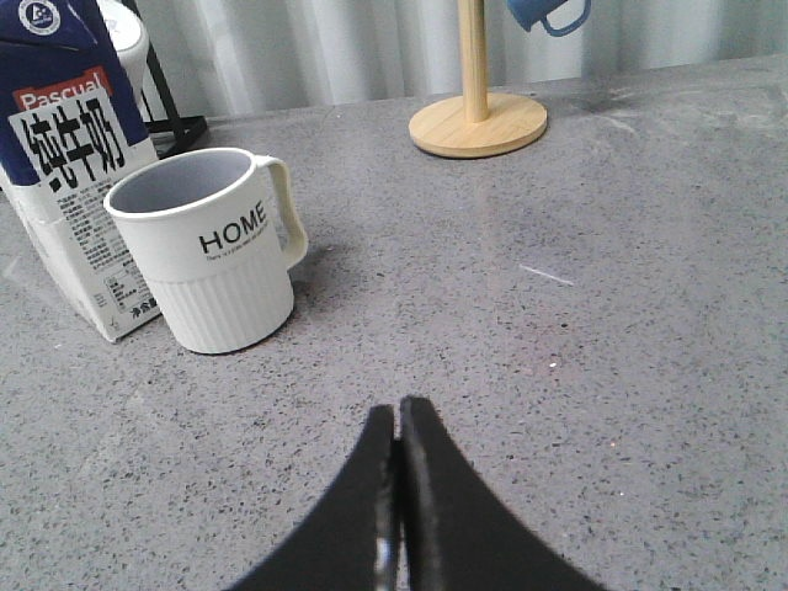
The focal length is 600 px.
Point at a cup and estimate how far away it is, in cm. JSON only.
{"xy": [190, 214], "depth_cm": 30.2}
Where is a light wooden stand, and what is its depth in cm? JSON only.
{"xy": [480, 123], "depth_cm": 55.3}
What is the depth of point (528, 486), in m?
0.251
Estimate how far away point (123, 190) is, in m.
0.342
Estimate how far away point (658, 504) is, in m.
0.236
